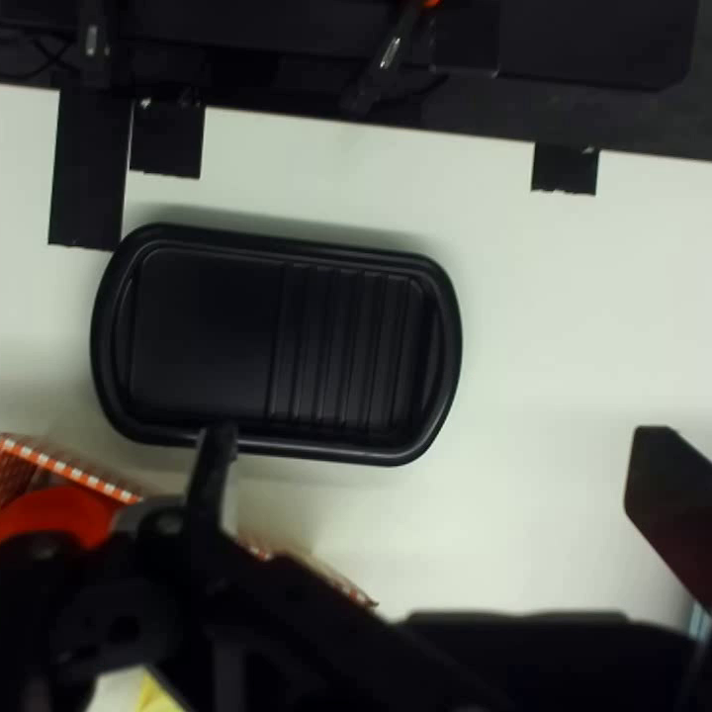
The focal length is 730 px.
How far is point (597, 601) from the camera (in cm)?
57.2
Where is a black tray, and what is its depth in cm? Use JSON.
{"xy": [288, 337], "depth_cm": 52.6}
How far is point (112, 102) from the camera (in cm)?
50.1
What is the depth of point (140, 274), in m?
0.508
